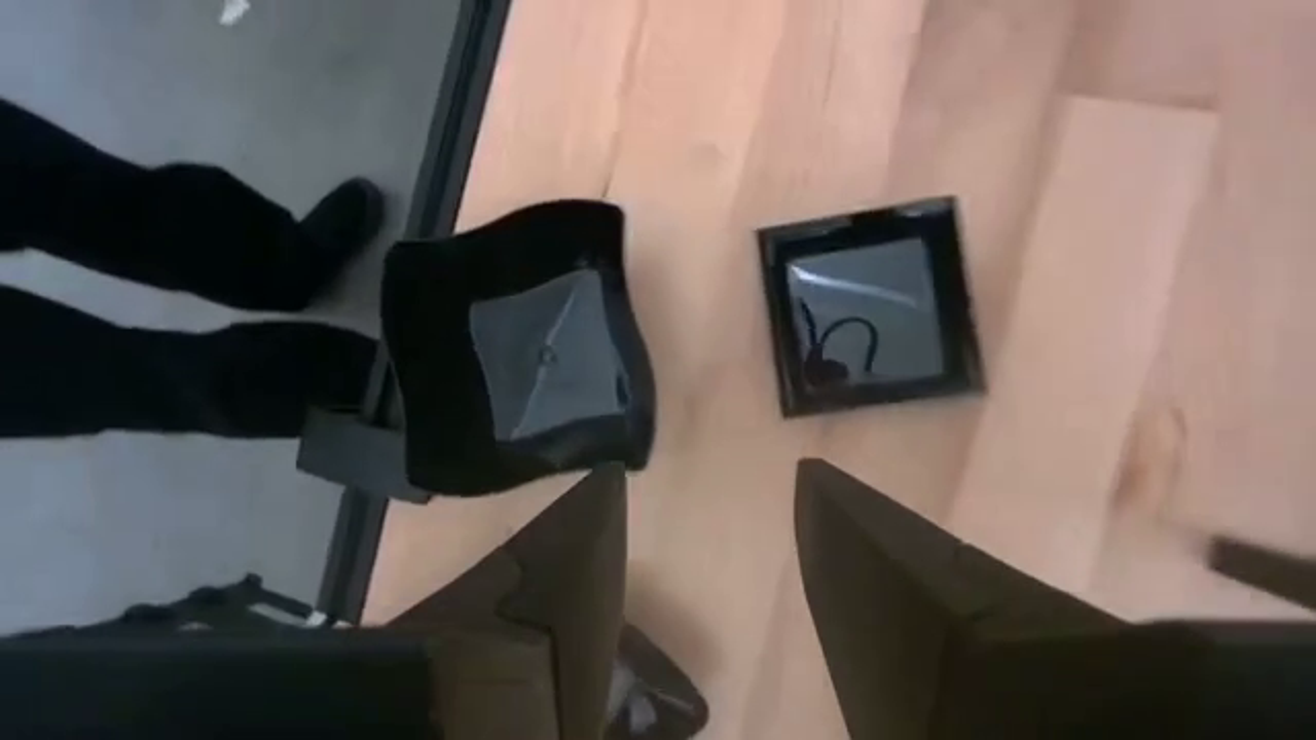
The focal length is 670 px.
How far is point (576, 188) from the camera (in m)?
0.24
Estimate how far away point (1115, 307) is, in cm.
20.4
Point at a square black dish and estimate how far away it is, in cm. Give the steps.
Location: (870, 309)
Edges: (770, 322), (967, 293)
Apparent size = √((967 - 770)² + (322 - 293)²) = 199 px
Real size ≈ 6.1 cm
Depth = focal length · real size / apparent size = 670 · 6.1 / 199 = 20.5 cm
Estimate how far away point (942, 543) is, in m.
0.07
